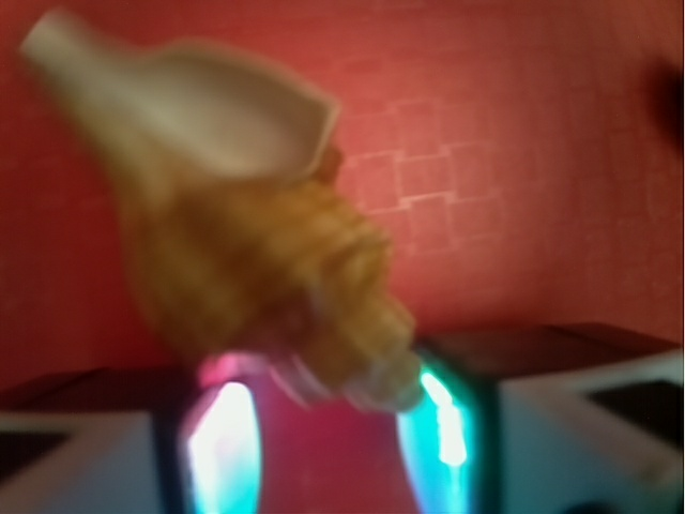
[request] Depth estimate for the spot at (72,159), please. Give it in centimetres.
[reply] It's about 7.6 cm away.
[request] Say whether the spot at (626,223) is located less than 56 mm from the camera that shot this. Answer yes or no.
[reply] No
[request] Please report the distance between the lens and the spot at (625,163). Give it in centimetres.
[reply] 8.3 cm from the camera.
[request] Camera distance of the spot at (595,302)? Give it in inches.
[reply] Close to 3.3 in.
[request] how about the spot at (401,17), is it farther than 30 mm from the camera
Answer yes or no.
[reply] Yes
